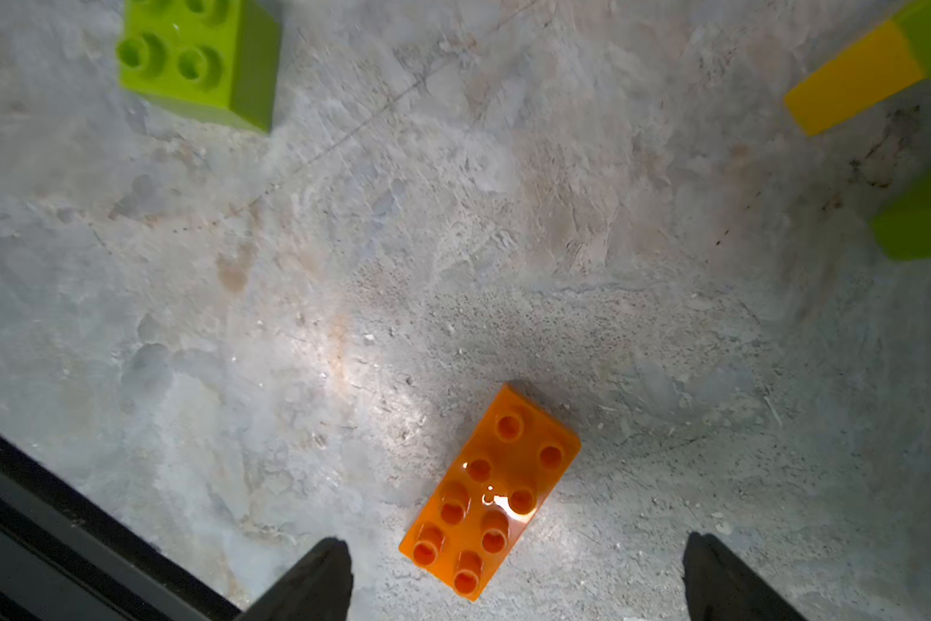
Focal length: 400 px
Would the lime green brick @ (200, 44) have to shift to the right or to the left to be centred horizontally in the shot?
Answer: Right
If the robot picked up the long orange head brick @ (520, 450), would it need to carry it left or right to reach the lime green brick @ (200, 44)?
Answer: Left
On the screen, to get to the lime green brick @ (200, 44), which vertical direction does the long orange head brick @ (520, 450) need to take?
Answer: Up
